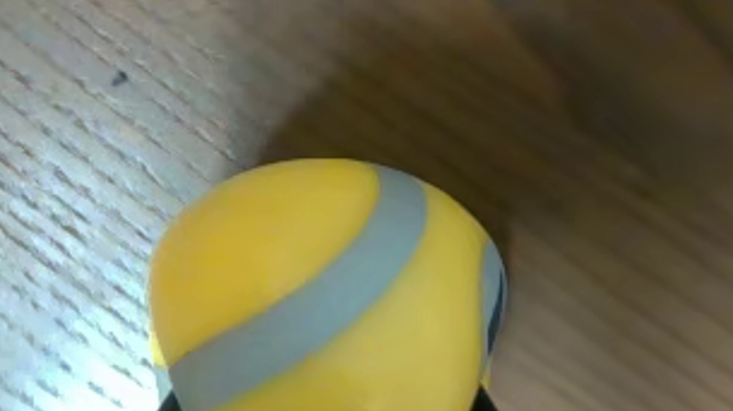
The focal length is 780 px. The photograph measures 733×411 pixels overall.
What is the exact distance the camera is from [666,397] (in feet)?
0.445

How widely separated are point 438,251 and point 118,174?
6.0 centimetres

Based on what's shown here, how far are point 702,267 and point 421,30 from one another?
0.196 ft

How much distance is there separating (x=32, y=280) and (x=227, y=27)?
0.169 feet

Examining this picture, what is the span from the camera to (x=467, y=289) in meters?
0.085

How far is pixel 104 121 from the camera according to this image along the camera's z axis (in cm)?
11.9

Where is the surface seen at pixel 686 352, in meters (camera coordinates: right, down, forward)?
(0.052, 0.024, 0.134)

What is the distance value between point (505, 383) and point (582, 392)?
0.013m

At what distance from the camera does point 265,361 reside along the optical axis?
0.075m

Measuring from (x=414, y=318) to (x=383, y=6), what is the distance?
5.9 cm

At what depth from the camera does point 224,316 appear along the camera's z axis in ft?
0.258

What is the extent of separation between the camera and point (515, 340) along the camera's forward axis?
0.132 meters

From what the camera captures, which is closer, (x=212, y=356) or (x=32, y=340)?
(x=212, y=356)

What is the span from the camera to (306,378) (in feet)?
0.240

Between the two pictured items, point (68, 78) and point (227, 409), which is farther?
point (68, 78)

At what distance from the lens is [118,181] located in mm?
121

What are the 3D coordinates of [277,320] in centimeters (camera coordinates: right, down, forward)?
(-0.9, 1.1, 7.6)

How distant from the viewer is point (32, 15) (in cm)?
11.6

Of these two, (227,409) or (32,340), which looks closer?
(227,409)

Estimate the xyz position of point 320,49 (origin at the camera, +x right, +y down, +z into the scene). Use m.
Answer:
(-0.007, -0.024, 0.120)
